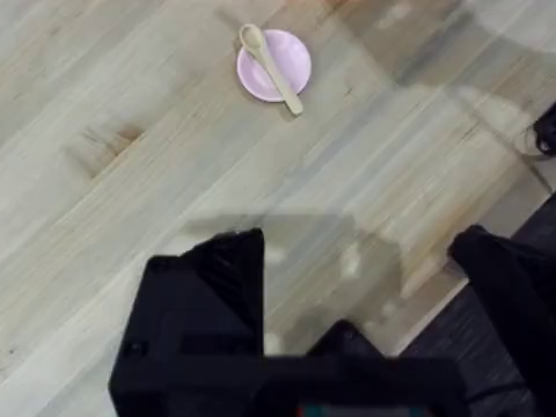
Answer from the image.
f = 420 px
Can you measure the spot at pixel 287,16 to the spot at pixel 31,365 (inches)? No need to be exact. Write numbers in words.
eighteen inches
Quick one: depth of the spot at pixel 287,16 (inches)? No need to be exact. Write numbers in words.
eighteen inches
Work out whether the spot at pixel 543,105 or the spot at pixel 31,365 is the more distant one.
the spot at pixel 543,105
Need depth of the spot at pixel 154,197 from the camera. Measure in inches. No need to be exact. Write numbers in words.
seventeen inches
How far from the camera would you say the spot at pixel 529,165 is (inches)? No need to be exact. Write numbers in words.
nineteen inches
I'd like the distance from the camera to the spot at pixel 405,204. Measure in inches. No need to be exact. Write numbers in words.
eighteen inches
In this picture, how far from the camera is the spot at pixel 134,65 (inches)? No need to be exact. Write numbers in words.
eighteen inches
